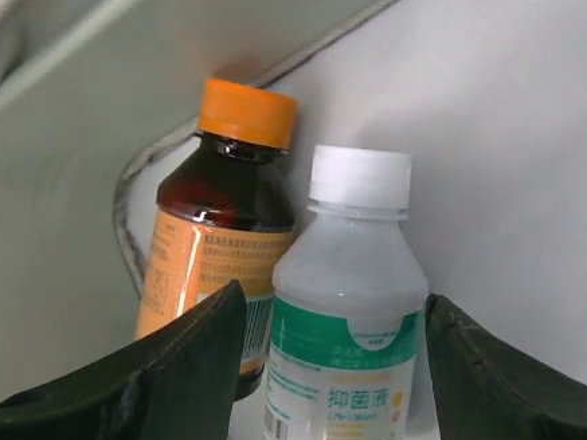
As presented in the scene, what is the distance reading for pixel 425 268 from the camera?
170mm

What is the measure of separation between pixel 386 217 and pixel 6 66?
3.90 inches

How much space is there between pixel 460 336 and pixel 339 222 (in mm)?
53

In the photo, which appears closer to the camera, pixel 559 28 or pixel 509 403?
pixel 509 403

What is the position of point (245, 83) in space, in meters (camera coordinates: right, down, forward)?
(-0.016, -0.046, 0.182)

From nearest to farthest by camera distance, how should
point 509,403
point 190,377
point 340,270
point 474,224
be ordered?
1. point 509,403
2. point 190,377
3. point 340,270
4. point 474,224

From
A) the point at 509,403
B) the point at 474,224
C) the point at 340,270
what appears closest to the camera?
the point at 509,403

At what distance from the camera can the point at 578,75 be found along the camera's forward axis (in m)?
0.146

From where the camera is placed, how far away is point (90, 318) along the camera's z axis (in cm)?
19.0

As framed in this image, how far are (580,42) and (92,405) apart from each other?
153 millimetres

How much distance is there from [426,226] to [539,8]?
2.88 inches

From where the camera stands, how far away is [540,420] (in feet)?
0.190

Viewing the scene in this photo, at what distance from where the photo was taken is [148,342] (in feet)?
0.341

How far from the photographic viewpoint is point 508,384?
78mm

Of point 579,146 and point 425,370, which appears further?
point 425,370

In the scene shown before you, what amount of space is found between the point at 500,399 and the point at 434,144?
0.108m

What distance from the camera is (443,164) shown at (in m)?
0.166

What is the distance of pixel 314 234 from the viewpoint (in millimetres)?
147

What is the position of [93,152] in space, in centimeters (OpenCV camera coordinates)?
(-6.7, -2.3, 18.5)

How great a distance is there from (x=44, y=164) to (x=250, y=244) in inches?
2.85

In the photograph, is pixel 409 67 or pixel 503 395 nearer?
pixel 503 395

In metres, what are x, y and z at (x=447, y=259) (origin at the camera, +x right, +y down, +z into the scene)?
(0.050, 0.013, 0.167)

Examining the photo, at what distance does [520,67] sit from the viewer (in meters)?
0.153
